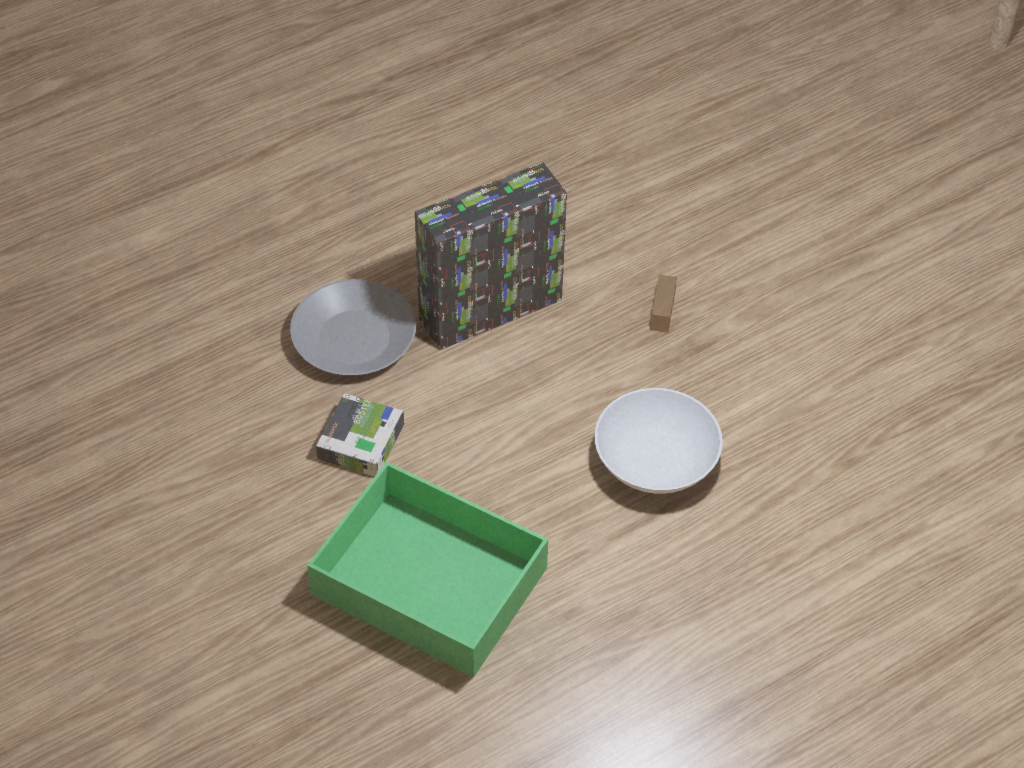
<question>depth of the plate located at (353, 327)</question>
<answer>Estimated at 2.46 metres.</answer>
<question>What's the depth of pixel (548, 450) in this frame?</question>
<answer>Maybe 2.35 metres.</answer>
<question>Camera-to-pixel (503, 242) range?</question>
<answer>Around 2.35 metres.</answer>
